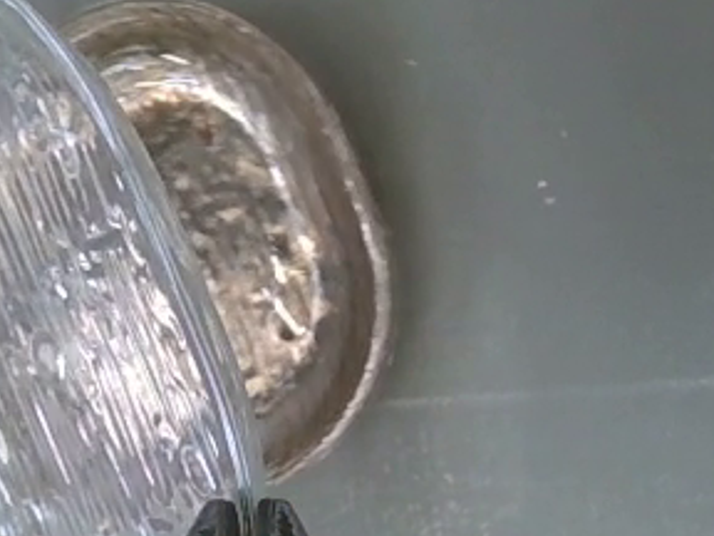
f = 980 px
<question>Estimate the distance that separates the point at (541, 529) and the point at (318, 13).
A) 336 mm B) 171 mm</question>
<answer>B</answer>
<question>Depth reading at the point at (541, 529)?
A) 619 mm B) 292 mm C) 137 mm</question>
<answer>B</answer>
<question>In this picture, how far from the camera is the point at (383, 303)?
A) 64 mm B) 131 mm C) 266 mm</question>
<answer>C</answer>
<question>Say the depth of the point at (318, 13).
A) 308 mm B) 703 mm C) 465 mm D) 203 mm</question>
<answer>A</answer>
